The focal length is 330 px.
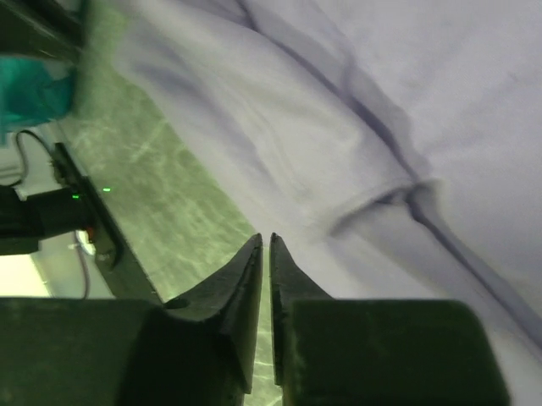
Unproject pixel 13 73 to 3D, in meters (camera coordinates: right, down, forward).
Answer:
(-0.270, -0.131, 0.336)

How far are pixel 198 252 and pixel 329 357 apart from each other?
0.300 metres

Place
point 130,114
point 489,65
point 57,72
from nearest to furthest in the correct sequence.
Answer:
point 489,65, point 130,114, point 57,72

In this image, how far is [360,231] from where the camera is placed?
7.16 inches

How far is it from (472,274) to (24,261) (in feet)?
3.482

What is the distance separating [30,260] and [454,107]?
3.508ft

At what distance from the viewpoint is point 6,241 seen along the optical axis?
0.382 metres

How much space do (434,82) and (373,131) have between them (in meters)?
0.033

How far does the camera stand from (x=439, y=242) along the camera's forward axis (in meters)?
0.162

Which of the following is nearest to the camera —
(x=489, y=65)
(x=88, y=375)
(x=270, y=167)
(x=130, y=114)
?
(x=88, y=375)

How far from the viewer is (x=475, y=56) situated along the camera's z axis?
13.4 cm

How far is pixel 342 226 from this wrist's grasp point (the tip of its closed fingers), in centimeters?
5.8

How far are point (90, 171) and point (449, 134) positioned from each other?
0.446 metres

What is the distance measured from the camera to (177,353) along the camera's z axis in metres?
0.048

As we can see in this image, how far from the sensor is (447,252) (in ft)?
0.525

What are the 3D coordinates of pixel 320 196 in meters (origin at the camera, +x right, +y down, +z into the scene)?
(0.023, -0.003, 0.183)

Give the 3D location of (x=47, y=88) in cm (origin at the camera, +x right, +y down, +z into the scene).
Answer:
(-26.6, -13.0, 37.9)

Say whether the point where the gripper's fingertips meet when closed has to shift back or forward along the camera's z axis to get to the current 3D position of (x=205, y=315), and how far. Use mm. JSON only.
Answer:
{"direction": "back", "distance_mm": 84}

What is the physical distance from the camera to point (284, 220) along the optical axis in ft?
0.713

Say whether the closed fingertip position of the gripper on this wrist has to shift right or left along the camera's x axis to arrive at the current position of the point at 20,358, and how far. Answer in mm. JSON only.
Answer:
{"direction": "left", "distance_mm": 19}

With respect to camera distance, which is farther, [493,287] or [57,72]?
[57,72]

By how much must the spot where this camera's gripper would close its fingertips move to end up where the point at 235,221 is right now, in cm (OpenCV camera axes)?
(-2.9, -0.2, 11.8)

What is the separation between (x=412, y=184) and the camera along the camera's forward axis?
0.163 m

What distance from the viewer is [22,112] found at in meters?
0.382

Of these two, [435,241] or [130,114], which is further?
[130,114]

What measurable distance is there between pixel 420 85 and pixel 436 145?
2.9 centimetres

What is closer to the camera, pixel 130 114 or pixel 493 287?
pixel 493 287
